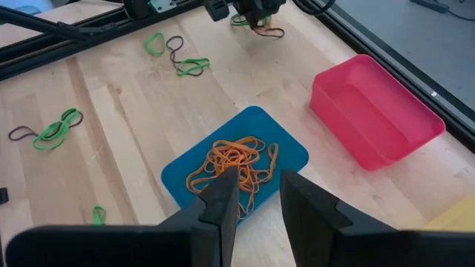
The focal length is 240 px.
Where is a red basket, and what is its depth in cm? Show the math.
Location: (381, 122)
Edge pixels: (339, 139), (401, 84)
Size in pixels = √((401 − 339)² + (139 − 84)²) = 83 px
Real size ≈ 13.9 cm
Distance = focal length × real size ÷ size in pixels = 240 × 13.9 ÷ 83 = 40.2 cm
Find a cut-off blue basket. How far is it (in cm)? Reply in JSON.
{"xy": [253, 123], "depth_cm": 40.9}
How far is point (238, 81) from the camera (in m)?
0.492
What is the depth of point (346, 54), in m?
0.525
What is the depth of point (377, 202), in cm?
37.5
